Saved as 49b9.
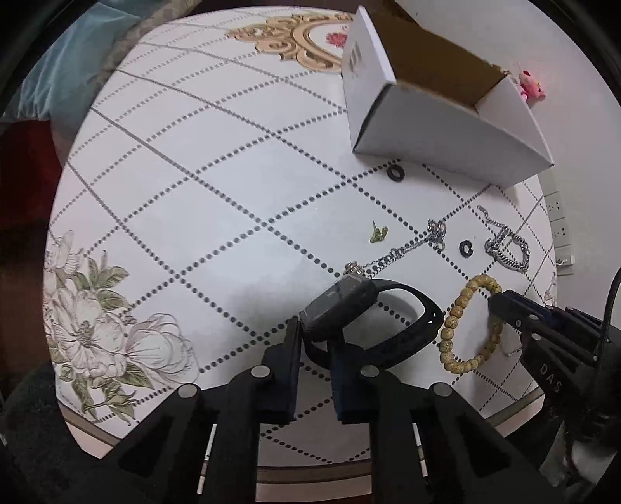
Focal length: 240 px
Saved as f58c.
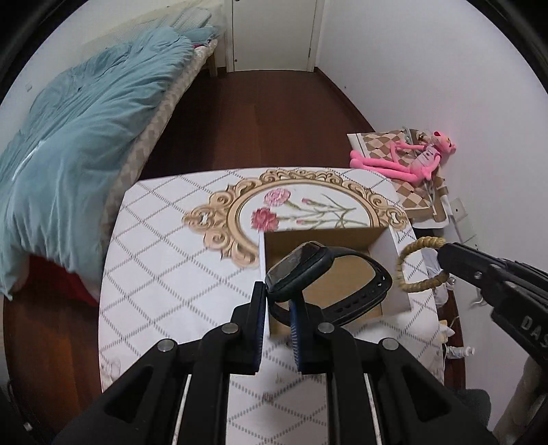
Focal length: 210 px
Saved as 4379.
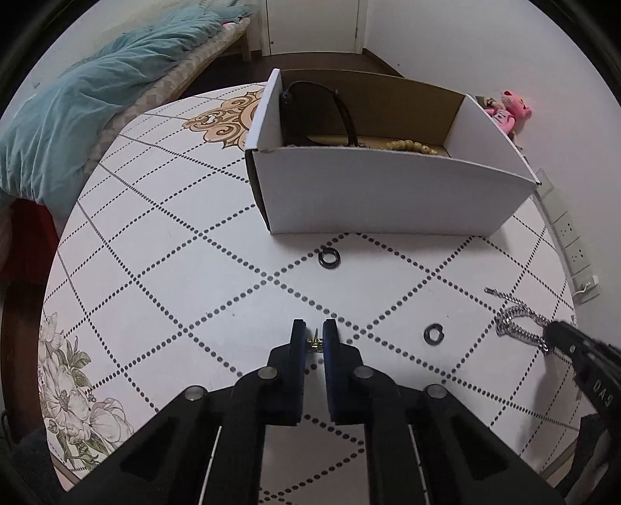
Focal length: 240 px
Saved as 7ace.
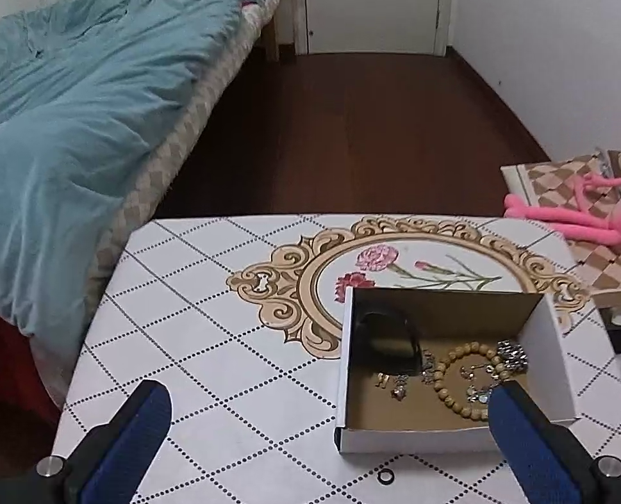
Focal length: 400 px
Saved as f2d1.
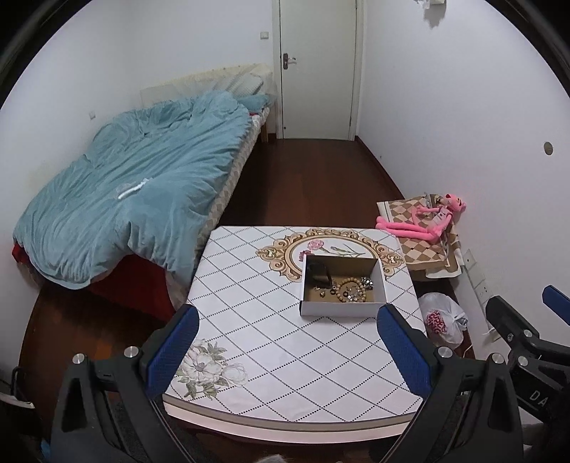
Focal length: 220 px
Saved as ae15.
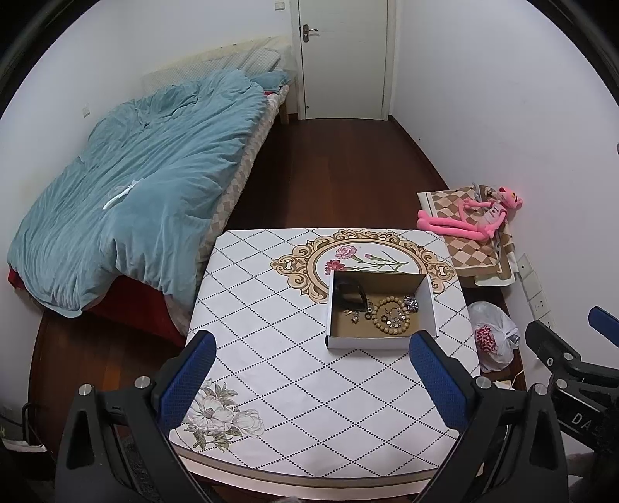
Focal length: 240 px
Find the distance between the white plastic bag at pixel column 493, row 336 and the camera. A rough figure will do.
The distance between the lens and the white plastic bag at pixel column 493, row 336 is 609 mm.
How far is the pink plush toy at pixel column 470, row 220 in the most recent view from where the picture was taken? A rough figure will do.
Looking through the camera, the pink plush toy at pixel column 470, row 220 in the most recent view is about 869 mm away.
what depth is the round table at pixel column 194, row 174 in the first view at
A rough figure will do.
From where the picture was taken, the round table at pixel column 194, row 174 in the first view is about 138 mm away.
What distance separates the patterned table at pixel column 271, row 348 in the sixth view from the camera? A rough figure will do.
The camera sees the patterned table at pixel column 271, row 348 in the sixth view at a depth of 398 mm.
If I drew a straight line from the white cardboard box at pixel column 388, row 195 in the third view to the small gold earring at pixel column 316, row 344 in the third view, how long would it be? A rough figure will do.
A string stretched from the white cardboard box at pixel column 388, row 195 in the third view to the small gold earring at pixel column 316, row 344 in the third view would measure 91 mm.
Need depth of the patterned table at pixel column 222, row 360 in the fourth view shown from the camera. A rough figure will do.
From where the picture was taken, the patterned table at pixel column 222, row 360 in the fourth view shown is about 352 mm away.
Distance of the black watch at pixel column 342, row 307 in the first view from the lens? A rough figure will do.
The depth of the black watch at pixel column 342, row 307 in the first view is 104 mm.
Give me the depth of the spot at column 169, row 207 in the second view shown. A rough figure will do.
The distance between the lens and the spot at column 169, row 207 in the second view shown is 337 mm.
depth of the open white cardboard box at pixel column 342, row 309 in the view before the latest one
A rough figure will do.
The open white cardboard box at pixel column 342, row 309 in the view before the latest one has a depth from the camera of 423 mm.
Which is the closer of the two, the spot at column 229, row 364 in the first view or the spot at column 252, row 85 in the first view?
For the spot at column 229, row 364 in the first view versus the spot at column 252, row 85 in the first view, closer to the camera is the spot at column 229, row 364 in the first view.
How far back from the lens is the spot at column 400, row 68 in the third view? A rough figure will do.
Looking through the camera, the spot at column 400, row 68 in the third view is about 1156 mm away.
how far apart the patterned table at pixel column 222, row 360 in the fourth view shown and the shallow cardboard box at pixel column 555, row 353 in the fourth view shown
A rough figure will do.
The straight-line distance between the patterned table at pixel column 222, row 360 in the fourth view shown and the shallow cardboard box at pixel column 555, row 353 in the fourth view shown is 295 mm.
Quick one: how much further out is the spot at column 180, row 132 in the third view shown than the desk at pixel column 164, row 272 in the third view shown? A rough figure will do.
The depth gap between the desk at pixel column 164, row 272 in the third view shown and the farther spot at column 180, row 132 in the third view shown is 76 mm.
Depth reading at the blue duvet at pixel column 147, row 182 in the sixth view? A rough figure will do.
The camera is separated from the blue duvet at pixel column 147, row 182 in the sixth view by 448 mm.
